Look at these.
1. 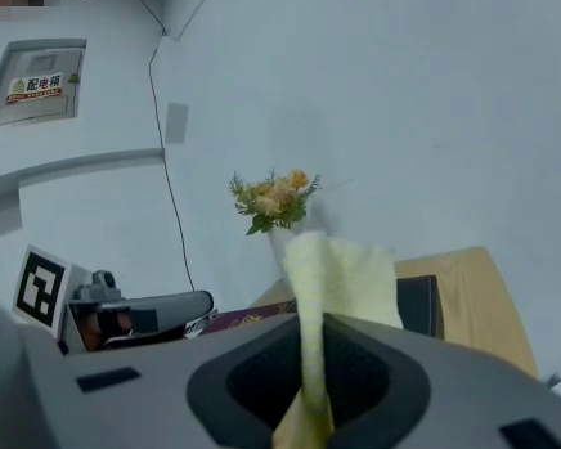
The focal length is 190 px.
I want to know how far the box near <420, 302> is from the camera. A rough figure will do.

Approx. 160 mm.

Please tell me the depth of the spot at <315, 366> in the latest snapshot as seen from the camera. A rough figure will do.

Approx. 94 mm.

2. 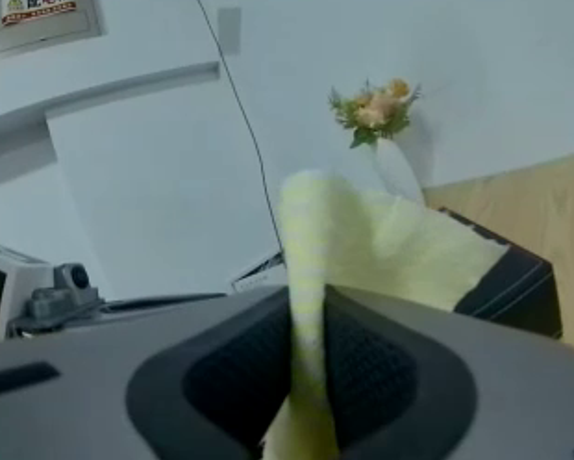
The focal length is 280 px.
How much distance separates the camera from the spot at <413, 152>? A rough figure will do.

Approx. 685 mm.

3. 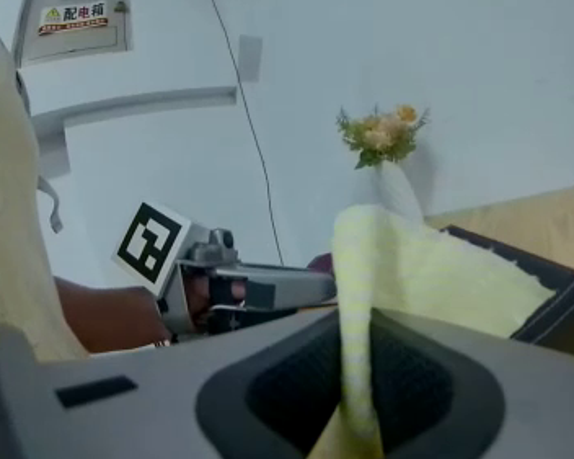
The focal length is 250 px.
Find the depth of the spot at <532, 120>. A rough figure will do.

Approx. 311 mm.

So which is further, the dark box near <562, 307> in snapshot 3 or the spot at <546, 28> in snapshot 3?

The spot at <546, 28> in snapshot 3.

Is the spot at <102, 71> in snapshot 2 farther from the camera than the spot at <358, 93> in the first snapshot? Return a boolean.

True

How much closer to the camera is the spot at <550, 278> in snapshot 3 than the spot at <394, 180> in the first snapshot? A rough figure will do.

274 mm.

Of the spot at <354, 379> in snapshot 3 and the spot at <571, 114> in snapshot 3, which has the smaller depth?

The spot at <354, 379> in snapshot 3.

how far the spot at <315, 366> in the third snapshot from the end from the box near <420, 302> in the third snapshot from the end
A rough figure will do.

Approx. 139 mm.

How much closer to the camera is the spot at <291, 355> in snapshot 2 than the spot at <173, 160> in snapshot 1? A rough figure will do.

808 mm.

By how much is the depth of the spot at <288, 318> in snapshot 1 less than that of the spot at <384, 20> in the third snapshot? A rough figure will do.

378 mm.

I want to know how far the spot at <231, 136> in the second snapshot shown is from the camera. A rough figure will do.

Approx. 1060 mm.

